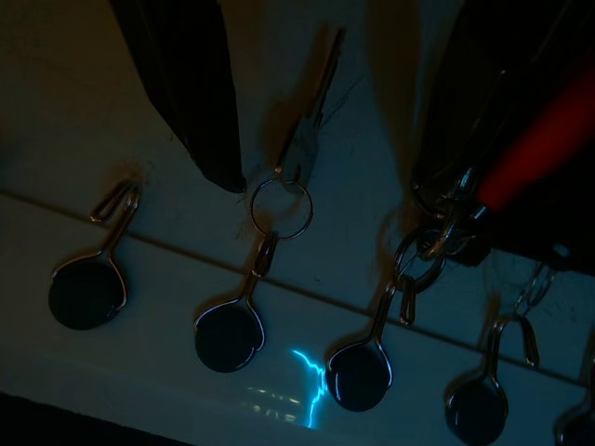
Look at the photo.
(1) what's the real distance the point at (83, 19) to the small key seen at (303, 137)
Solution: 0.069 metres.
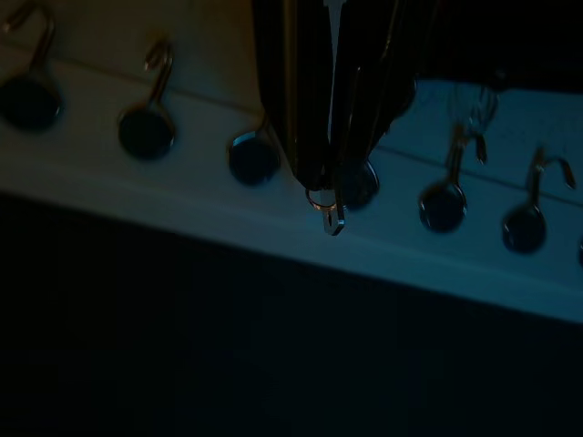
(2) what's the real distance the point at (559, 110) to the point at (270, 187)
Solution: 0.122 metres.
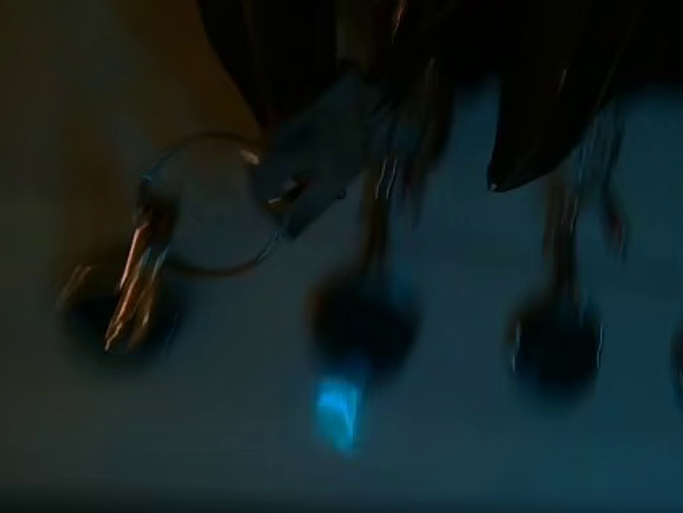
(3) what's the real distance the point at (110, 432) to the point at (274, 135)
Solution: 0.058 metres.
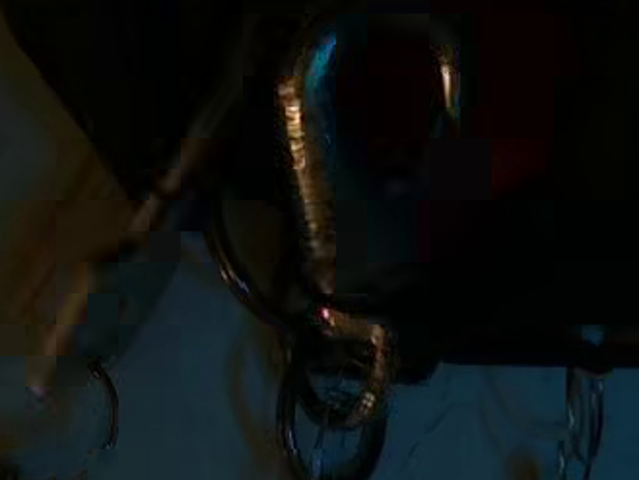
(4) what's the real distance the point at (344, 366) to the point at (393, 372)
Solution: 0.006 metres.
